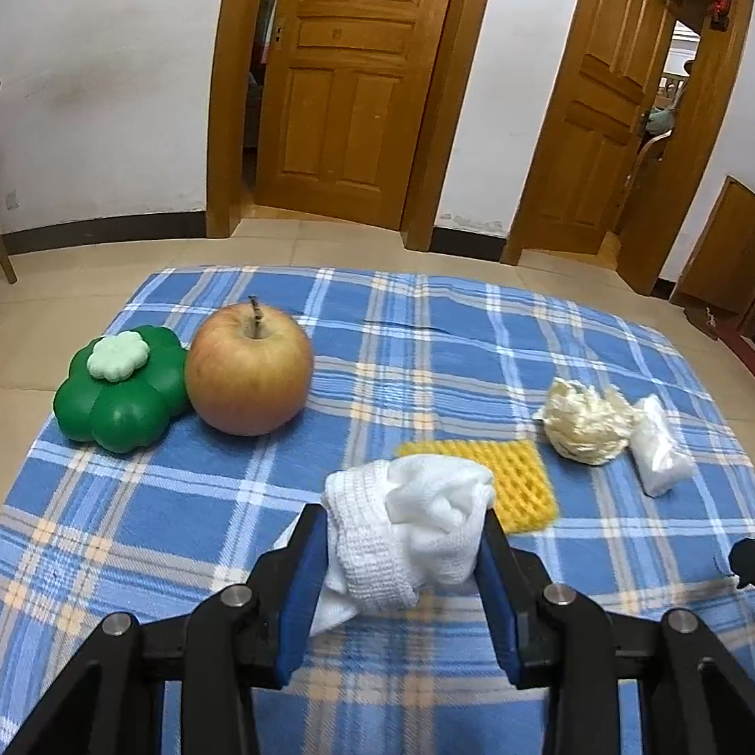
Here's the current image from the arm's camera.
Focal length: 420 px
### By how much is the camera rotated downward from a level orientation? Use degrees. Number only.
40

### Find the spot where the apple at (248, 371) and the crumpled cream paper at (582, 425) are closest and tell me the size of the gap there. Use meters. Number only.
0.128

